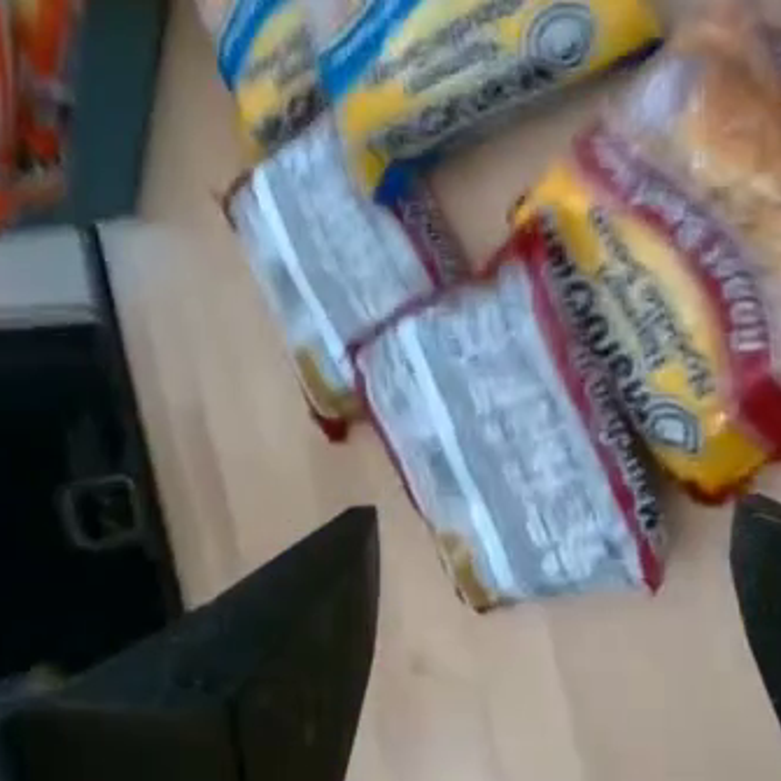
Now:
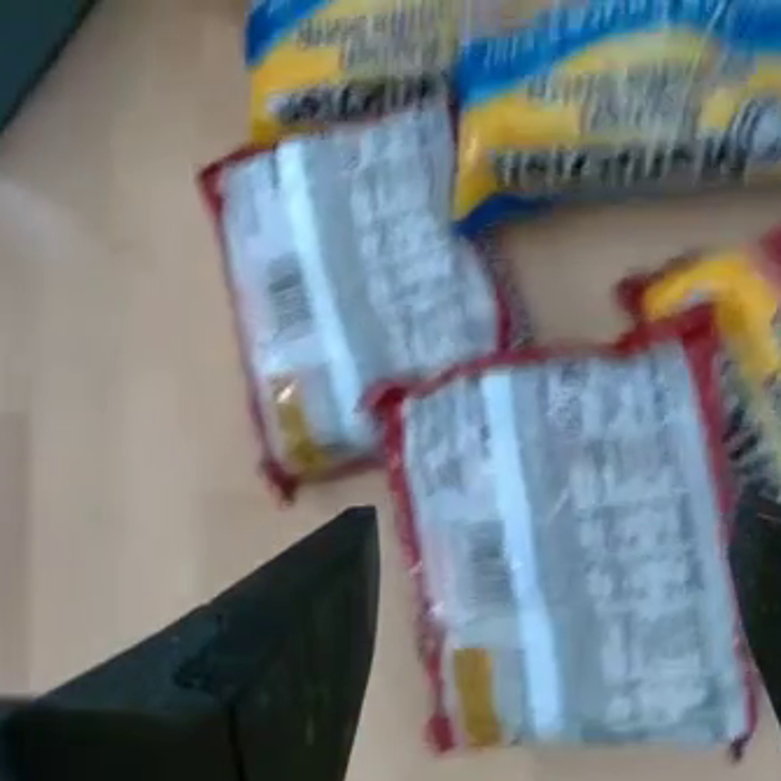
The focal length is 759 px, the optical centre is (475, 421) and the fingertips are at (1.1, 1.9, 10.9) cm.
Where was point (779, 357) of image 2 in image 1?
[601, 249]
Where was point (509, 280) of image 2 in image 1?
[435, 223]
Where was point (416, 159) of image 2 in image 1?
[331, 154]
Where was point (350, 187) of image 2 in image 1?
[296, 192]
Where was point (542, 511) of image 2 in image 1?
[458, 421]
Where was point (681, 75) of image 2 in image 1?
[470, 20]
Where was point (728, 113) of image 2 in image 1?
[520, 37]
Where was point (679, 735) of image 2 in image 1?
[600, 583]
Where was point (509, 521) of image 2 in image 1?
[441, 432]
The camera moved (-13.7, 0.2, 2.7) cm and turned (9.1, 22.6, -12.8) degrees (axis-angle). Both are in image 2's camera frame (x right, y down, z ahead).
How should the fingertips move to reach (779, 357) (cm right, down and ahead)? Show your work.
Same point in image 1: (601, 249)
Lens distortion: small
With the camera's turn undone = (601, 249) rotated by (-9.1, -22.6, 12.8) degrees = (321, 370)
Parallax in x = 321 − 779 = -458 px
Pixels from centre = 321 − 475 = -154 px
Depth = (focal length × move right − pixels from centre × move ahead) / parallax = (759 × (-13.7) − (-154) × 2.7) / (-458) = (-10398.3 − (-415.8)) / (-458) = -9982.5 / (-458) = 21.8 cm
Right of the camera = (x − centre x) × depth / focal length = (779 − 475) × 21.8 / 759 = 8.7 cm
Down from the camera = (y − centre y) × depth / focal length = (357 − 421) × 21.8 / 759 = -1.8 cm
Offset = (right, down, depth) − fingertips = (8.7, -1.8, 21.8) − (1.1, 1.9, 10.9) = (7.6, -3.7, 10.9) cm
Between the fingers? no
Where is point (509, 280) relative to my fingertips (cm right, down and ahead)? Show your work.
Same point in image 1: (435, 223)
Lens distortion: small
With the camera's turn undone = (435, 223) rotated by (-9.1, -22.6, 12.8) degrees = (156, 297)
Parallax in x = 156 − 509 = -353 px
Pixels from centre = 156 − 475 = -319 px
Depth = (focal length × move right − pixels from centre × move ahead) / parallax = (759 × (-13.7) − (-319) × 2.7) / (-353) = (-10398.3 − (-861.3)) / (-353) = -9537 / (-353) = 27.0 cm
Right of the camera = (x − centre x) × depth / focal length = (509 − 475) × 27.0 / 759 = 1.2 cm
Down from the camera = (y − centre y) × depth / focal length = (280 − 421) × 27.0 / 759 = -5.0 cm
Offset = (right, down, depth) − fingertips = (1.2, -5.0, 27.0) − (1.1, 1.9, 10.9) = (0.1, -6.9, 16.1) cm
Between the fingers? no
